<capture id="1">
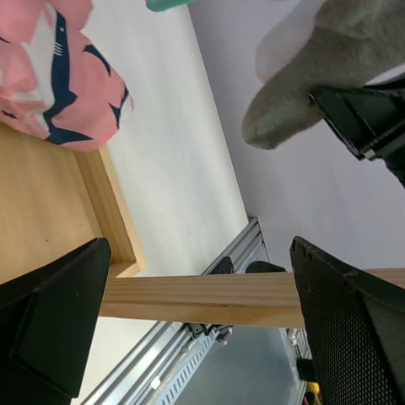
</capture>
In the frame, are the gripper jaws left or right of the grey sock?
left
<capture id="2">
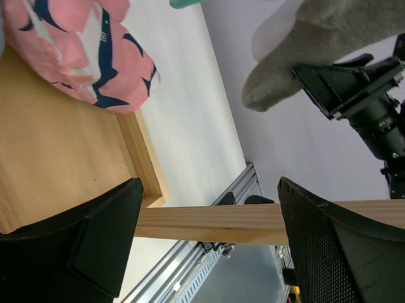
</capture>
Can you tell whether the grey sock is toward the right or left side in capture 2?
right
